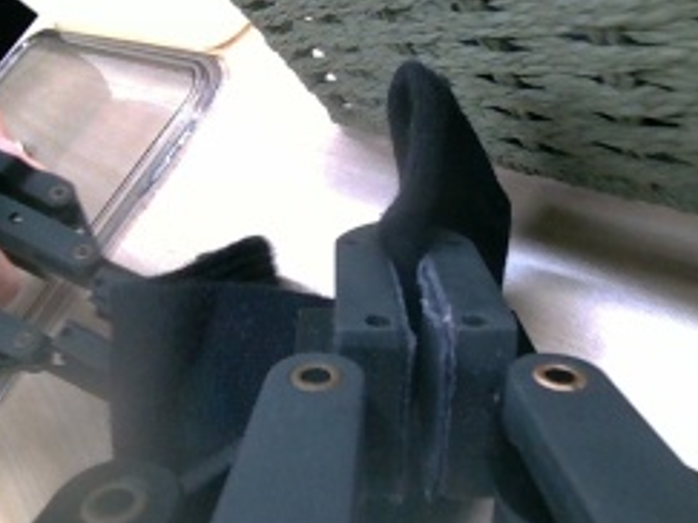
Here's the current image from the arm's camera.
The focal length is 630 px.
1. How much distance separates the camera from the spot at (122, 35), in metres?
0.371 m
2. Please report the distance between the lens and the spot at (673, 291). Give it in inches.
5.3 in
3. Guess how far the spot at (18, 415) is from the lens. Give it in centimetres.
24.7 cm
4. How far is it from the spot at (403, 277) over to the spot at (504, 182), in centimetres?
8.6 cm
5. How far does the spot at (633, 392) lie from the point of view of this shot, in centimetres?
13.0 cm
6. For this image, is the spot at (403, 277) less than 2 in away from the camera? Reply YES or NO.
NO
